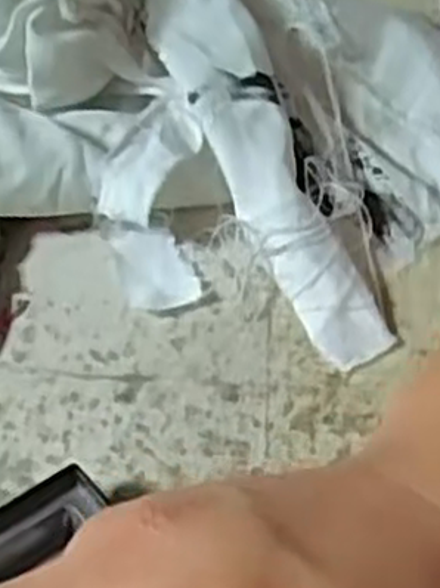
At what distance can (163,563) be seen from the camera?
0.155m

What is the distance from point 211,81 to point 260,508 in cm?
15.2

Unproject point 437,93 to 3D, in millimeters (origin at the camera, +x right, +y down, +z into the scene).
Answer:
(68, -62, 320)

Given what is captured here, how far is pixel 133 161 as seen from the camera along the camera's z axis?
0.926 feet

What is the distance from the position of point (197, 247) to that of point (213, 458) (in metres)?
0.064

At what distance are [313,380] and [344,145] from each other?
73 millimetres

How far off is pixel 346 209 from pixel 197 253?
44 mm

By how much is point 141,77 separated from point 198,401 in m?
0.097

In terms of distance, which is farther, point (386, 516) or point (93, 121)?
point (93, 121)

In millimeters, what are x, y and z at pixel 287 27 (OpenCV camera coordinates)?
(21, -83, 318)

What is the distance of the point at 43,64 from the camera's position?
0.931 feet

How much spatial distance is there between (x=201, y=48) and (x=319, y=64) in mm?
40

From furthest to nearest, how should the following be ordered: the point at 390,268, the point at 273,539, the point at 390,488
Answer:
the point at 390,268, the point at 390,488, the point at 273,539

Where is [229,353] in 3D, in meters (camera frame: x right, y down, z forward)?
(0.003, 0.016, 0.281)

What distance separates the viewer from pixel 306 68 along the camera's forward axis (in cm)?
31.3

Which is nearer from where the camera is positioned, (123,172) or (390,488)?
(390,488)

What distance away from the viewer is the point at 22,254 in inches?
11.75

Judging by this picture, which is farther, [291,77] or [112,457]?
[291,77]

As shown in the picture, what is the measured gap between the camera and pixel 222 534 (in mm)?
161

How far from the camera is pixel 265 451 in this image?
26.6 centimetres

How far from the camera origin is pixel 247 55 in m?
0.294

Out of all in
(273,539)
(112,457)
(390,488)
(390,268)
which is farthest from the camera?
(390,268)

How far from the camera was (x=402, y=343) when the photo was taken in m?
0.282
